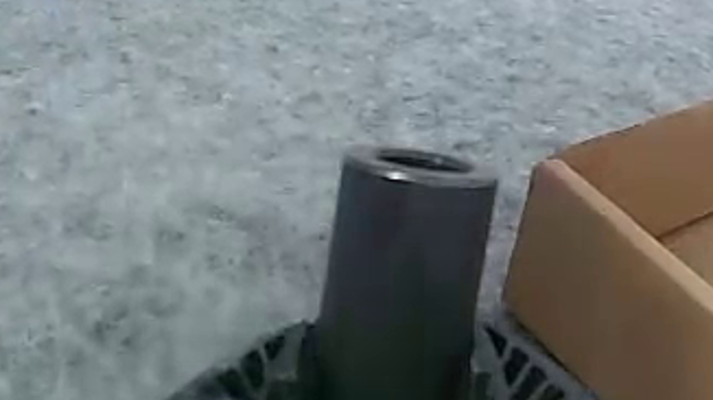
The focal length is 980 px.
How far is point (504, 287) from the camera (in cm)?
23.2
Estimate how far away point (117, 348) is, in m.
0.193
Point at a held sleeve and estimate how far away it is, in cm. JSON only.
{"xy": [399, 287], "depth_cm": 11.7}
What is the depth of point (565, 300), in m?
0.212
